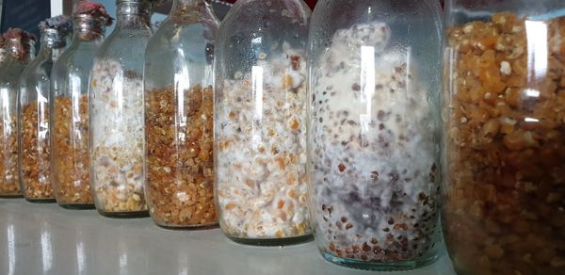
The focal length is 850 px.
line length the glass bottle located at column 74, row 111 to the clear glass bottle located at column 39, row 114:
0.11 m.
the glass bottle located at column 74, row 111 max extent:
0.23 m.
the glass bottle located at column 74, row 111 depth (from camera):
1.03 m.
